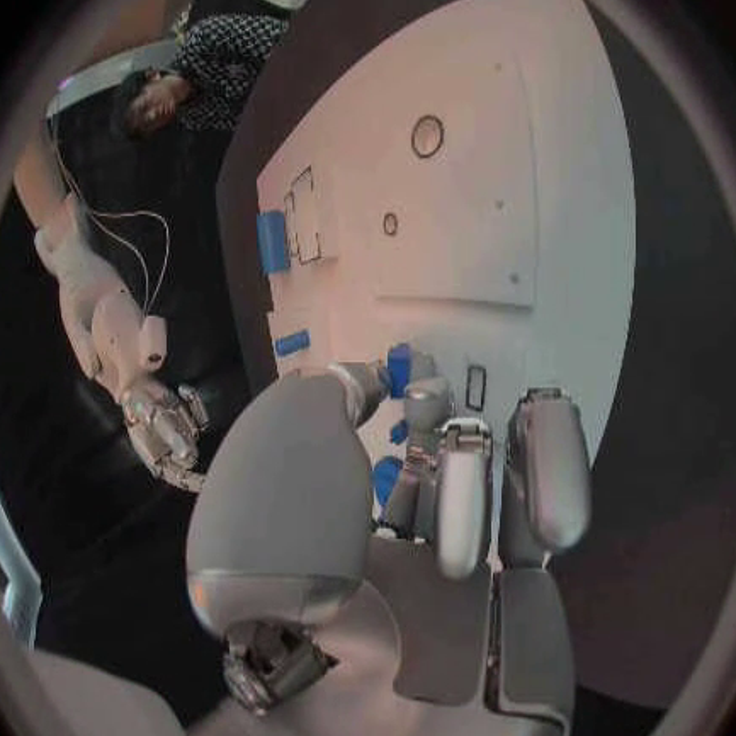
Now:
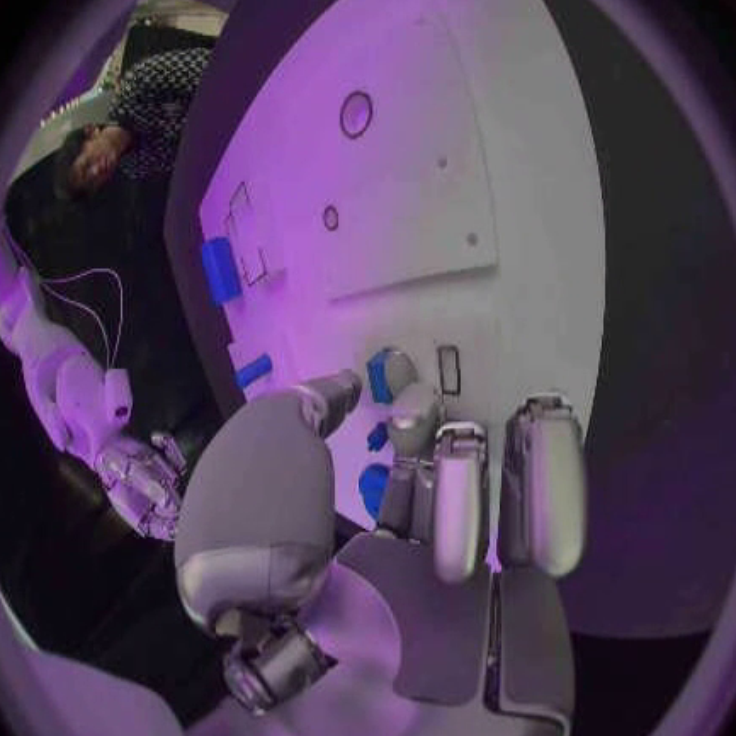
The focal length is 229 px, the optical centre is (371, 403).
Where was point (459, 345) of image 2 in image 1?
[488, 369]
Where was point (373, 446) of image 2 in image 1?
[393, 439]
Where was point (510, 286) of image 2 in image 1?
[541, 327]
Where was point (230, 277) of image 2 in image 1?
[281, 252]
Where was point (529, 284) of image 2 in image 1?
[557, 330]
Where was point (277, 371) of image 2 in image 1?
[314, 348]
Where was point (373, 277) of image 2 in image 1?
[421, 288]
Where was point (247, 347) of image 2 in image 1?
[287, 319]
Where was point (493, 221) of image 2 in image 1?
[535, 267]
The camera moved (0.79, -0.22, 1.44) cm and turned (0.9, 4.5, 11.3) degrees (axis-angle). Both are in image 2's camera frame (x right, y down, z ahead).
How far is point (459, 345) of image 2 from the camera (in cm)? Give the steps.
Same point in image 1: (488, 369)
Lens distortion: too large to triangulate
Estimated depth ~ 11.5 cm
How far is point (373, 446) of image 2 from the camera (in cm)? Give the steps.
Same point in image 1: (393, 439)
Lens distortion: too large to triangulate
Estimated depth ~ 17.5 cm
